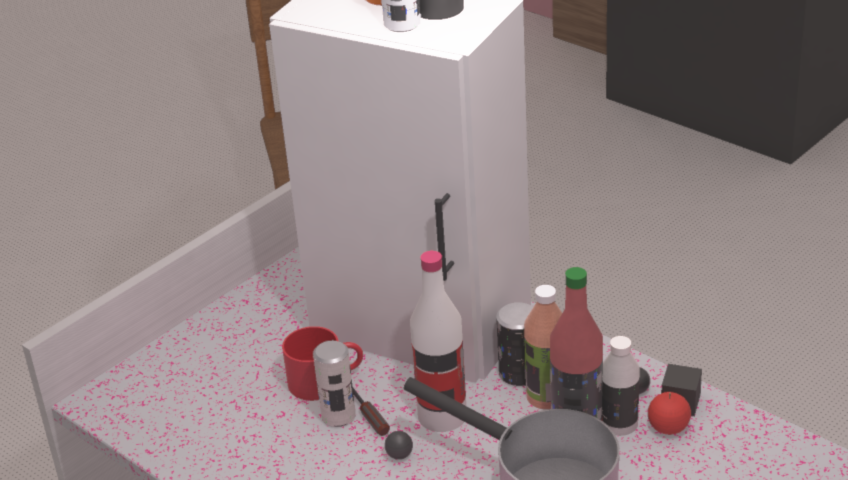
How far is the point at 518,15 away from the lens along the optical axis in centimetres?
220.6

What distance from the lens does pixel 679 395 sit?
2.269 m

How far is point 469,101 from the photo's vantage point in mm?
2121

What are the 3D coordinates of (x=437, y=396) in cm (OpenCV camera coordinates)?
(2.0, 22.7, 220.8)

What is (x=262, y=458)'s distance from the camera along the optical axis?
2292 millimetres

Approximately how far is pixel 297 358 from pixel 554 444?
45.8cm

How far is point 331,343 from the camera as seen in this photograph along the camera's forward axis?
2.294 m

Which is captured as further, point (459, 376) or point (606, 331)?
point (606, 331)

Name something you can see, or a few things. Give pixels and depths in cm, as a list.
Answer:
- block (683, 383): 229.4 cm

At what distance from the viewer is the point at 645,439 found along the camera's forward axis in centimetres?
227.5

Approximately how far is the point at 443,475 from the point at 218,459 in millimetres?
344

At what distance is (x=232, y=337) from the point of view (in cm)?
253.8

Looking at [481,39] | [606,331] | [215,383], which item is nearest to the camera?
[481,39]

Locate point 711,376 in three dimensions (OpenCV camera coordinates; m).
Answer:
(0.682, 0.324, 3.614)

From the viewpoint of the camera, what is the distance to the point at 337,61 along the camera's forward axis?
2.175 m

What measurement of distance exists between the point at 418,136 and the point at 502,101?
141 millimetres

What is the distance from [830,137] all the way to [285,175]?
1.745 m
